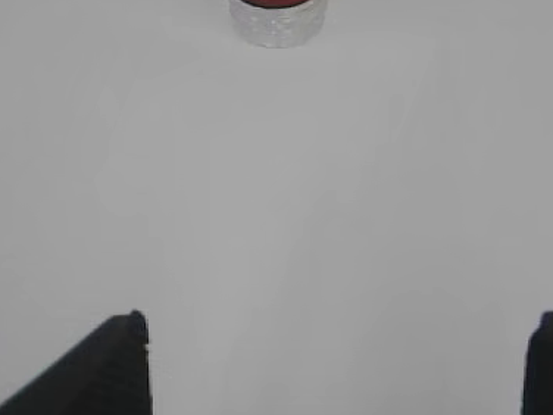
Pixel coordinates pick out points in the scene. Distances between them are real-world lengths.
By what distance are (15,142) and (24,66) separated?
0.210 feet

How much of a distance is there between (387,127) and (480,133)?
58 millimetres

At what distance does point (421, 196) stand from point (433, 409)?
0.125 metres

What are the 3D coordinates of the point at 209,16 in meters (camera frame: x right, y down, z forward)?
(-0.046, -0.133, 0.506)

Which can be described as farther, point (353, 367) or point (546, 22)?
point (546, 22)

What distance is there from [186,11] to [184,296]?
0.226m

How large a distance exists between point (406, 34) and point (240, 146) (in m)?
0.150

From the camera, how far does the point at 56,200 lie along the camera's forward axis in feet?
1.363

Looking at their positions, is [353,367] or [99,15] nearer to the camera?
[353,367]

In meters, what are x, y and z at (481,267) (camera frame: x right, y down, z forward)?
(0.111, 0.032, 0.383)

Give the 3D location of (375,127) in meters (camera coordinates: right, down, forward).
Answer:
(0.062, -0.050, 0.443)

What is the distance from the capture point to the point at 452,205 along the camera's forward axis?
406 millimetres

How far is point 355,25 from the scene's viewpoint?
19.66 inches

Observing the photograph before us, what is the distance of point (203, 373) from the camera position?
35.4 cm

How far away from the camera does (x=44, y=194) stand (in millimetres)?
418

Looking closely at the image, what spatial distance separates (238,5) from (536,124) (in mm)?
207

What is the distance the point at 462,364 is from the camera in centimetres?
35.2

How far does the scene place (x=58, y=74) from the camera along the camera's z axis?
474mm

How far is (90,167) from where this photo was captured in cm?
42.9

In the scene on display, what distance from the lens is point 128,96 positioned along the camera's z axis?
46.2 centimetres
